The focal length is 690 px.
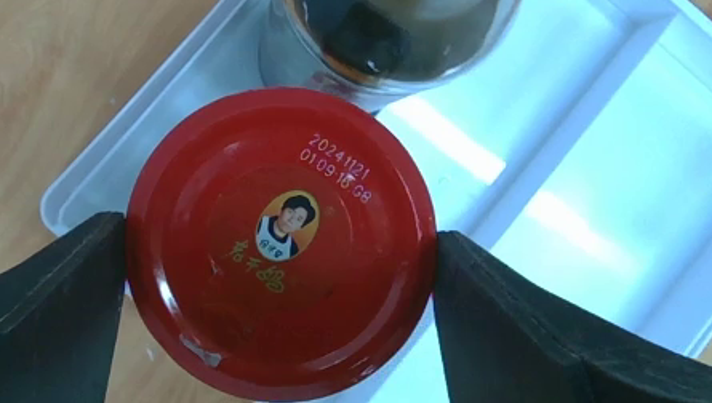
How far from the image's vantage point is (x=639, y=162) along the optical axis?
375 millimetres

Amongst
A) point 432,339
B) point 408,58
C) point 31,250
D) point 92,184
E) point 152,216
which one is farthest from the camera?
point 432,339

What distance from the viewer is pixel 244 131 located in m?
0.140

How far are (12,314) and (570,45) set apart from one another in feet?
1.090

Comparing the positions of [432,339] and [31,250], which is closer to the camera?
[31,250]

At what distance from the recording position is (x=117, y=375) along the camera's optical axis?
0.334m

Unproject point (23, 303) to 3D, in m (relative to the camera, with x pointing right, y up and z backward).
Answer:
(-0.045, -0.014, -0.091)

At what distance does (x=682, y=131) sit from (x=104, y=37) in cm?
30.1

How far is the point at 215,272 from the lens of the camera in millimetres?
140

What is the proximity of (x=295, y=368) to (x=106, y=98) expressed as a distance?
0.229 m

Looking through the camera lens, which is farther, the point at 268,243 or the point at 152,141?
the point at 152,141

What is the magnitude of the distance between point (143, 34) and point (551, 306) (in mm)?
278

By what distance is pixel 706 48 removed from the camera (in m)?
0.348

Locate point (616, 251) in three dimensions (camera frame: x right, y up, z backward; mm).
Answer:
(133, -25, -375)

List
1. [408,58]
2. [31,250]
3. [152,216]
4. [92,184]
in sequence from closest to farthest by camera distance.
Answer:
[152,216] → [408,58] → [92,184] → [31,250]

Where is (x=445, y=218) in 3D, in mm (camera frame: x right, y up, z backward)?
(44, -8, -358)

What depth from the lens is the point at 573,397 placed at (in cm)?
7.6

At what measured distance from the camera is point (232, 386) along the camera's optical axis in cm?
14.3

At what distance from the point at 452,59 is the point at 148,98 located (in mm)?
166

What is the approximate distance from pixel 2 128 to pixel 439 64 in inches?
9.33

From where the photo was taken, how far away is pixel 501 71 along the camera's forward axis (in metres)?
0.359

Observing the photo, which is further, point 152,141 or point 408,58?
point 152,141

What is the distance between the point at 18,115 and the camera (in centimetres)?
31.8
